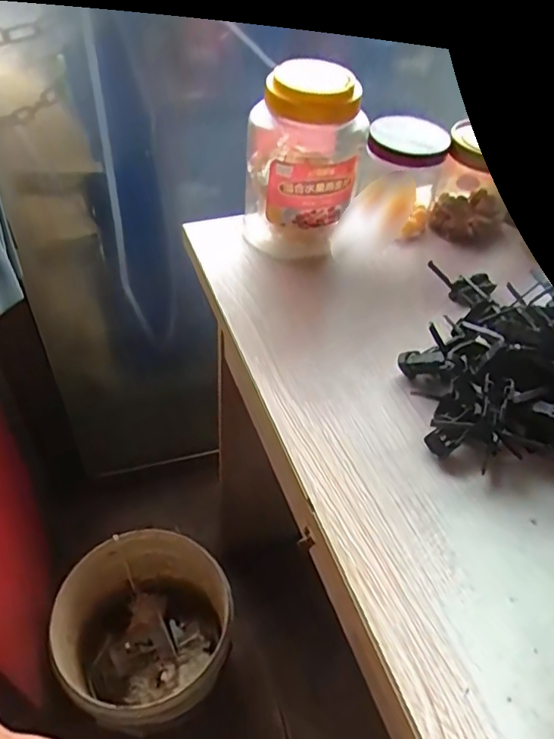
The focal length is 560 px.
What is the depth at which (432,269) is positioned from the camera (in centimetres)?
57.9

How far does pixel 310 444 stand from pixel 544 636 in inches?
7.72

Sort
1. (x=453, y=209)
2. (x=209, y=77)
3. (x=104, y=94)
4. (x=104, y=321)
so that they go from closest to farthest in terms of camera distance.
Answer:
1. (x=453, y=209)
2. (x=104, y=94)
3. (x=209, y=77)
4. (x=104, y=321)

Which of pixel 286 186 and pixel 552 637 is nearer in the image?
pixel 552 637

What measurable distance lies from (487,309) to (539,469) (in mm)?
143

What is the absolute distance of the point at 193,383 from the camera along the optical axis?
1.39 meters

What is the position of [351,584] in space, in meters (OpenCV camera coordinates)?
(0.048, 0.139, 0.364)

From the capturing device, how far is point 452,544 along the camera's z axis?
1.268ft

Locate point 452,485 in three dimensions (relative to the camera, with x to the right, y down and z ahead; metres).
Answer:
(0.131, 0.086, 0.419)

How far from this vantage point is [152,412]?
1340 millimetres

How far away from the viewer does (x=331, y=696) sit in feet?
3.15

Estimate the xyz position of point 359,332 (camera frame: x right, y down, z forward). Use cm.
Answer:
(8.1, -3.6, 54.8)

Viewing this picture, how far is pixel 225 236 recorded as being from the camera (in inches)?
23.92

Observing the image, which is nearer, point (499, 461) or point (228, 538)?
point (499, 461)

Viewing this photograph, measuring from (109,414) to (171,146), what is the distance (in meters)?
0.61

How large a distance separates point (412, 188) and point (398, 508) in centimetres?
38.3

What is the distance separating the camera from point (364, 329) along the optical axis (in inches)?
21.88

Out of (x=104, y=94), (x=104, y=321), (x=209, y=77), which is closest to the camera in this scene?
(x=104, y=94)

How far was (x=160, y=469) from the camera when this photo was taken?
1205 mm

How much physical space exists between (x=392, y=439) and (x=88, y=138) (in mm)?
785

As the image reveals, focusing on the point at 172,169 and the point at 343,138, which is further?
the point at 172,169

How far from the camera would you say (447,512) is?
1.324 ft

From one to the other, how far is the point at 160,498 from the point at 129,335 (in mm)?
509
